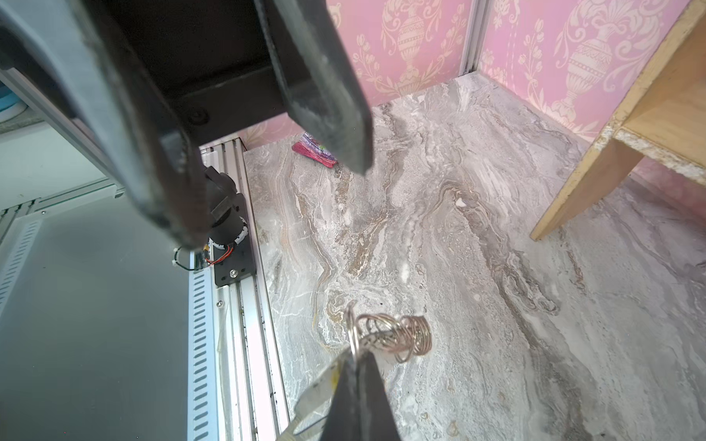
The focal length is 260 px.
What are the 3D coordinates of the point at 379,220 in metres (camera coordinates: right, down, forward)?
(0.052, 0.000, 0.502)

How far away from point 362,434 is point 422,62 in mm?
843

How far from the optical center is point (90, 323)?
46.3 centimetres

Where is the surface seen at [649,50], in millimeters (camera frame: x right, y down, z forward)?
(494, -265, 421)

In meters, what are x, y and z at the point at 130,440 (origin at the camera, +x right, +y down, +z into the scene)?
(-0.299, 0.278, 0.363)

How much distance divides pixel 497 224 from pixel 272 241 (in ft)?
1.360

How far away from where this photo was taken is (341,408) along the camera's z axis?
0.068 meters

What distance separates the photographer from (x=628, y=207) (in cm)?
44.8

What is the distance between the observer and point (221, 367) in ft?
1.285

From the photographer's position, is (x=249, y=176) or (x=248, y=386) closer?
(x=248, y=386)

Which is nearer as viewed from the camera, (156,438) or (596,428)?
(596,428)

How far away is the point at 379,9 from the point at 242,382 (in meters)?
0.788

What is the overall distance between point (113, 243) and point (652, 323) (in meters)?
0.952

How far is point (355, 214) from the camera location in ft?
1.708

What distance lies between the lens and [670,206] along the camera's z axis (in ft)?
1.439

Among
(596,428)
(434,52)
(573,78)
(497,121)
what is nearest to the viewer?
(596,428)

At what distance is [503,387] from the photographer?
0.328m

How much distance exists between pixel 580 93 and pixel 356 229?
538mm

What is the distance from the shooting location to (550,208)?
1.242 ft

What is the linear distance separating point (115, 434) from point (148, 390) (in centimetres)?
5.3

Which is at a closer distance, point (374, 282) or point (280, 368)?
point (280, 368)

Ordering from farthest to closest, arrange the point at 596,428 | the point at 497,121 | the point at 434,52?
the point at 434,52, the point at 497,121, the point at 596,428

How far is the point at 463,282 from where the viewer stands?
1.330 ft
